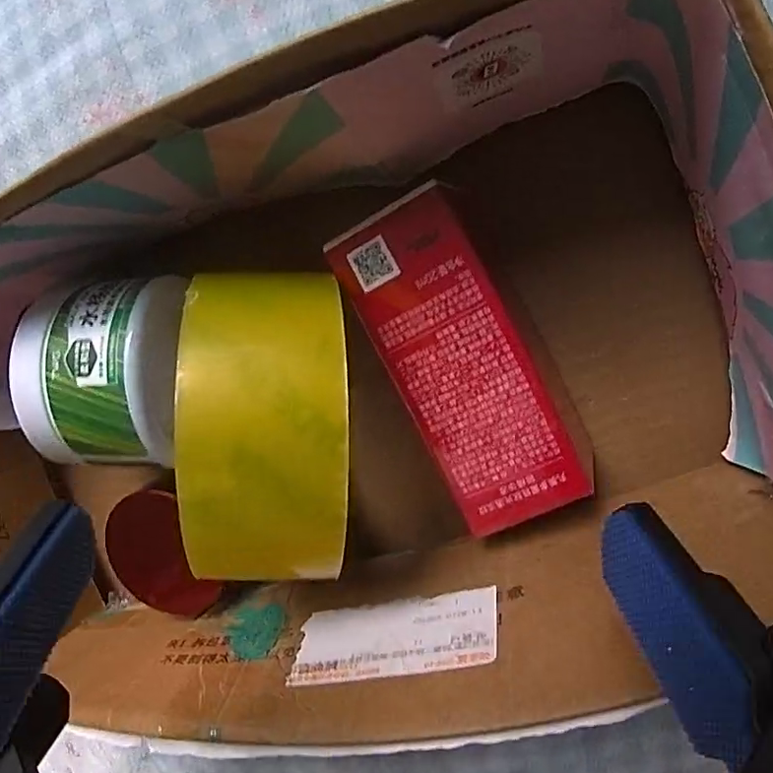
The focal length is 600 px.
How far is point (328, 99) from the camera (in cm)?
13.1
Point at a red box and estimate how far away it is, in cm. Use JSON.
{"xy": [459, 360], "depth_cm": 17.2}
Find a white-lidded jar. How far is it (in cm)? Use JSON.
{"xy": [93, 355], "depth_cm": 17.9}
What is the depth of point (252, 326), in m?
0.153
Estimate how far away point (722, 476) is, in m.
0.168
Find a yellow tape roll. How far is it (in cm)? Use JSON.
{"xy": [262, 355], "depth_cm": 14.9}
